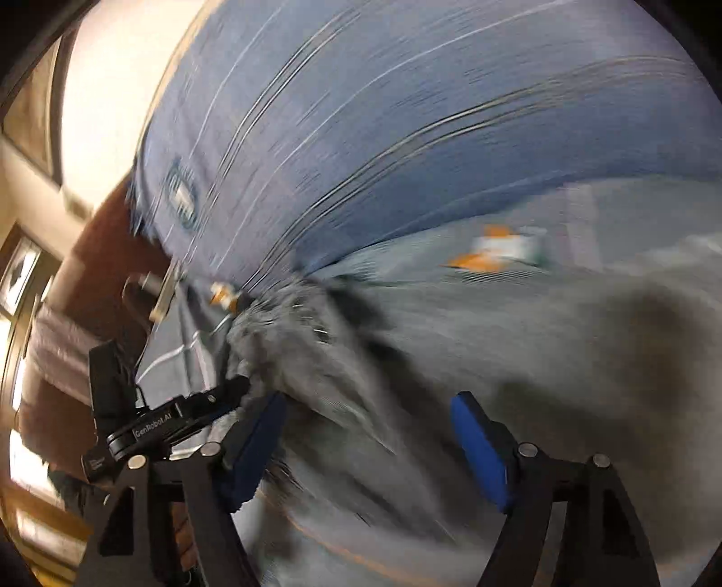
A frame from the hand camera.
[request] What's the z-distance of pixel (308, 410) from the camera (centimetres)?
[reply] 25.4
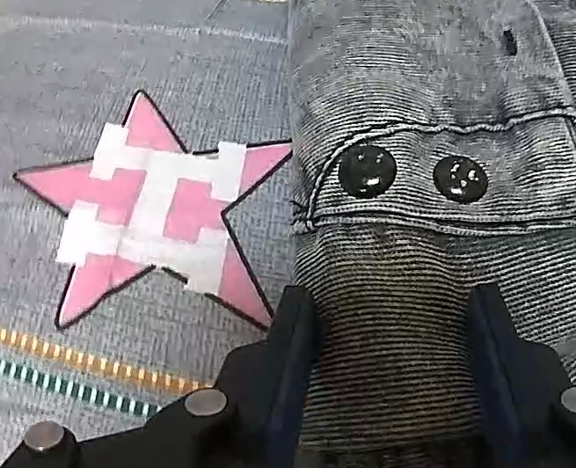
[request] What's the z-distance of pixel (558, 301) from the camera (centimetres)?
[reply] 12.6
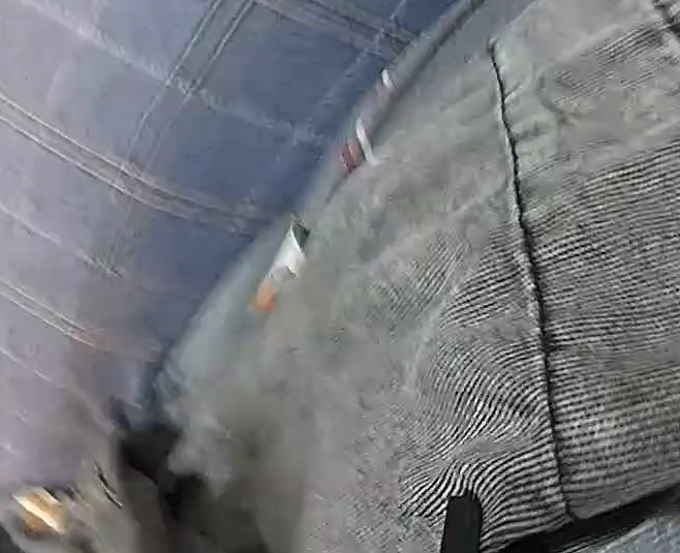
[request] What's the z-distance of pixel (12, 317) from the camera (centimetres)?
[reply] 49.0
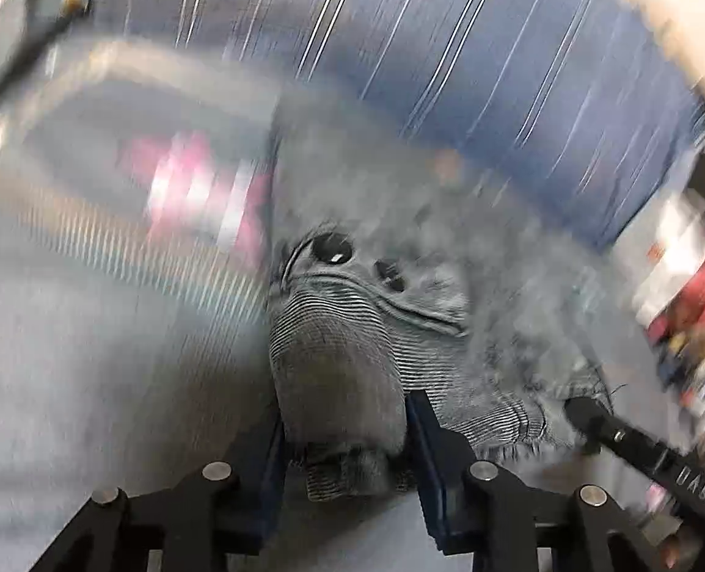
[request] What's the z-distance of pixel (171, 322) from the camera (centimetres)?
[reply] 16.9
